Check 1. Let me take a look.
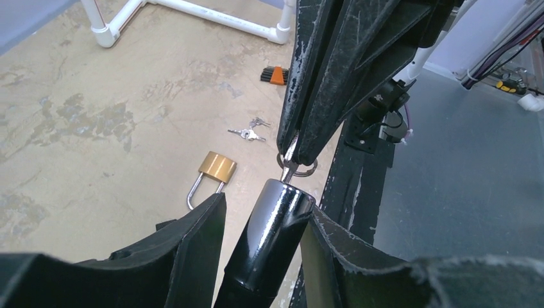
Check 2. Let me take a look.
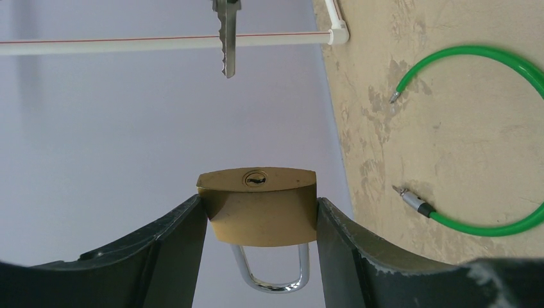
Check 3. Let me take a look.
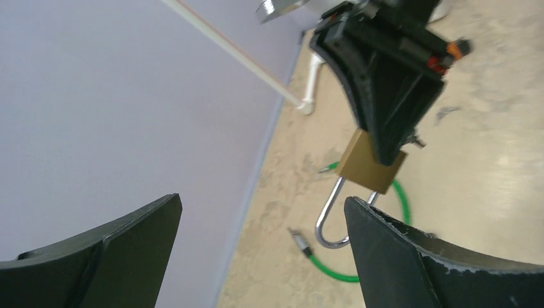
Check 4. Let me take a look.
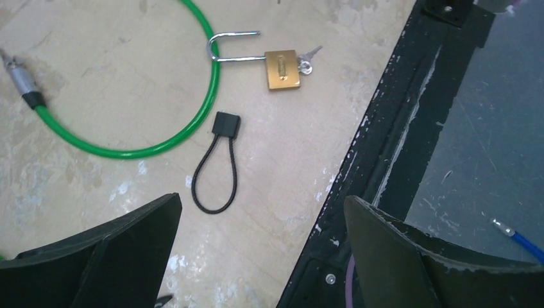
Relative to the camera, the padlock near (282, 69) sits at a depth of 39.4 centimetres.
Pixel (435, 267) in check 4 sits 6.6 centimetres from the camera.
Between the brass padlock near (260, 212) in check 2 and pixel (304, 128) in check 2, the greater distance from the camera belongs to pixel (304, 128) in check 2.
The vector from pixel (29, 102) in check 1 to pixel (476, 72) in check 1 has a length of 103.5 centimetres.
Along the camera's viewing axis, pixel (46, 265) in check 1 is 3.6 centimetres out.
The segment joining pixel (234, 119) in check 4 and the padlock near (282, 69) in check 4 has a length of 10.1 centimetres.
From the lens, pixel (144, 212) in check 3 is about 11.0 centimetres away.
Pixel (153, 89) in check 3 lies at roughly 70.9 centimetres from the camera.
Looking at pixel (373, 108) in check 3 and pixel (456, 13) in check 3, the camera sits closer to pixel (373, 108) in check 3.
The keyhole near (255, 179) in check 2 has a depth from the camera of 12.9 centimetres.
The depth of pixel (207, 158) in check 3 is 82.4 centimetres.
